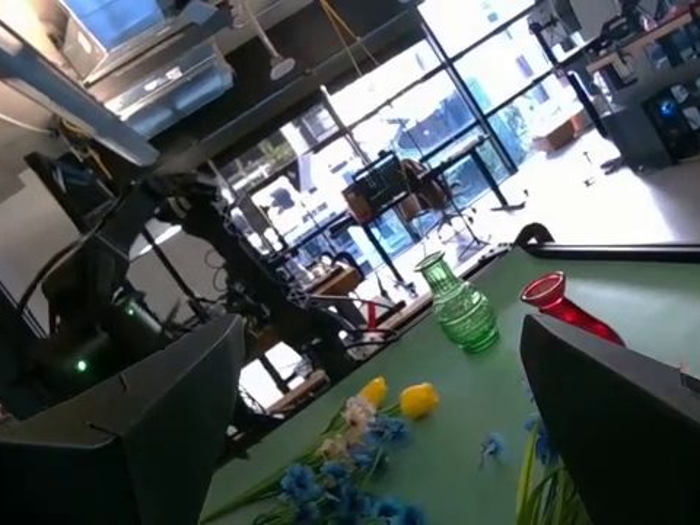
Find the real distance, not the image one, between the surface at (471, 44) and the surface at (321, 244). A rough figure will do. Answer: 2.2 metres
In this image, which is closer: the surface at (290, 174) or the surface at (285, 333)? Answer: the surface at (285, 333)
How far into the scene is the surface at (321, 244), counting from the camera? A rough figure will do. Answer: 4.2 metres
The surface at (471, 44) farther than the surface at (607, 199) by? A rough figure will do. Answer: 0.8 metres
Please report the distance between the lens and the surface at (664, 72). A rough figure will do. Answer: 3.1 metres
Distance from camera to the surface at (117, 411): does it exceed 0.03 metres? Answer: yes
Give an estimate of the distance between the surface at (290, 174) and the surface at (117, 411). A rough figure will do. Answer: 4.3 metres
